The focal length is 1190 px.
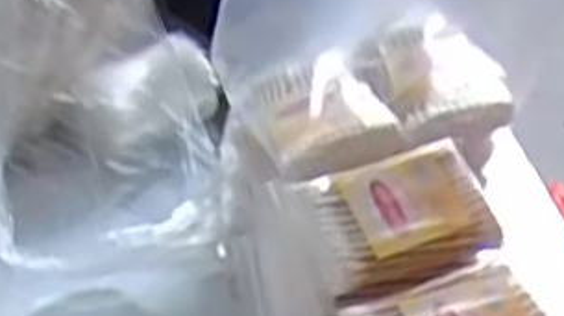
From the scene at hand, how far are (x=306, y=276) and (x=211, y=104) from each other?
0.822ft

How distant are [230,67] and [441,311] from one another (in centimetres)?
14.9

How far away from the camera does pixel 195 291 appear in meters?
0.550

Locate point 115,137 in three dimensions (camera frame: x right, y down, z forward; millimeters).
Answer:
(-86, -11, 612)

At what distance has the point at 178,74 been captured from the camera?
68.8 centimetres

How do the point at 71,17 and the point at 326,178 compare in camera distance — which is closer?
the point at 326,178

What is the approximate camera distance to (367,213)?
18.63 inches

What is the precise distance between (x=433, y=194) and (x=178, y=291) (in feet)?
0.459

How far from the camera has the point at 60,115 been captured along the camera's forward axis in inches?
23.18

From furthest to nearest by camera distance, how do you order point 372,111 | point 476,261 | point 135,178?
point 135,178
point 372,111
point 476,261

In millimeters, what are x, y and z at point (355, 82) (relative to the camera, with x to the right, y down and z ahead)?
(34, -35, 553)

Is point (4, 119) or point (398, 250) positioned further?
point (4, 119)

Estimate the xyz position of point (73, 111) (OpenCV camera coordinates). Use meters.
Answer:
(-0.104, -0.023, 0.585)

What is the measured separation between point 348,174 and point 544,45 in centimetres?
101.6

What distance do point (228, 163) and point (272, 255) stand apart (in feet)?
0.370

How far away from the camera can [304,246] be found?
1.573 ft

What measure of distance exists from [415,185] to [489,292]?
55 millimetres

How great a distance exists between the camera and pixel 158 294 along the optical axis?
562 mm

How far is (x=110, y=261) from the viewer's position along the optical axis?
522 mm

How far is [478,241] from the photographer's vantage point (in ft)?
1.544

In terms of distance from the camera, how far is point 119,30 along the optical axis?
25.45 inches

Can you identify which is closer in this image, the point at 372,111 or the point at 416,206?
the point at 416,206

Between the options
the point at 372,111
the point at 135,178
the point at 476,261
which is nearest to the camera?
the point at 476,261
